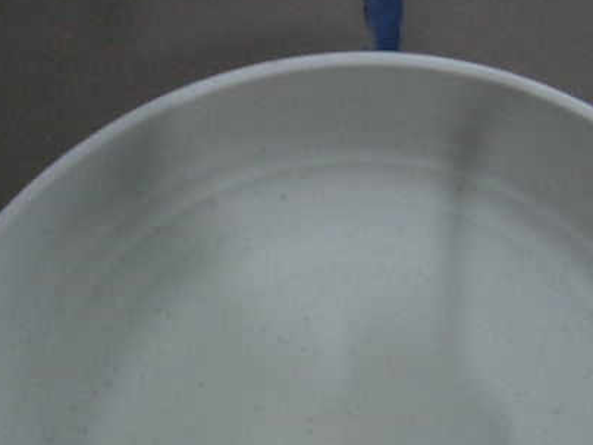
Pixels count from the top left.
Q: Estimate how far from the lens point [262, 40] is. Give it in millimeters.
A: 173
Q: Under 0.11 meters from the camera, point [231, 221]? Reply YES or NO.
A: NO
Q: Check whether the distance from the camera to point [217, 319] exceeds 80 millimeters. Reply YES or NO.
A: YES
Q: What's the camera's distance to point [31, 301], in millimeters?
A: 156
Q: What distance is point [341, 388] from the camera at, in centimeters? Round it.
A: 17
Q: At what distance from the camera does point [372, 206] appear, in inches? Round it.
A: 7
